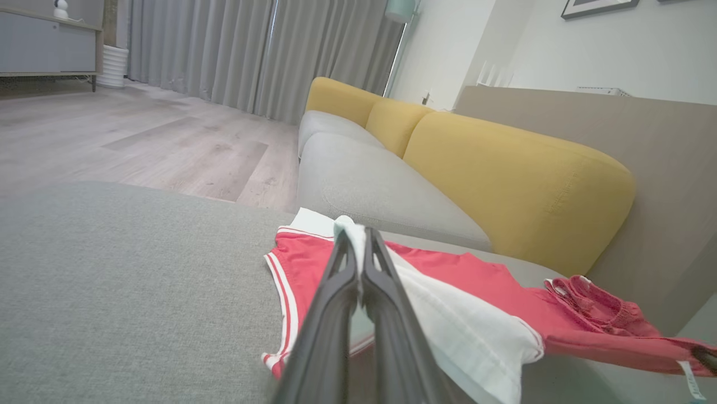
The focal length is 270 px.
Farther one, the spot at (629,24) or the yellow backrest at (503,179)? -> the spot at (629,24)
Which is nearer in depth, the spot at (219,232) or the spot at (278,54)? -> the spot at (219,232)
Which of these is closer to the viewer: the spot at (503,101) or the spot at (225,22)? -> the spot at (503,101)
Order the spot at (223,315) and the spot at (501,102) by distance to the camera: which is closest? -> the spot at (223,315)
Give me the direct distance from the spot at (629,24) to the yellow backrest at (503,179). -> 106 centimeters
